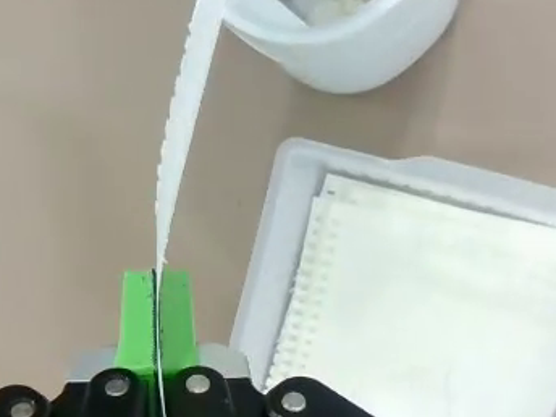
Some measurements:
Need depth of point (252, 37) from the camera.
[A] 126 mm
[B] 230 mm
[B]
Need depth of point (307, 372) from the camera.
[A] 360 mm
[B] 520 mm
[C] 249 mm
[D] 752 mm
[A]
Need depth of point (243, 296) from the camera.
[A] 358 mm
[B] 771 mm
[A]
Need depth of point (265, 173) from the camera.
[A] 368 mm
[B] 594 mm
[A]
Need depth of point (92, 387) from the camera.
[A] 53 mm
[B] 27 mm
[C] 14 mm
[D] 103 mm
[D]
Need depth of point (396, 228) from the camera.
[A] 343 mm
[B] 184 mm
[A]
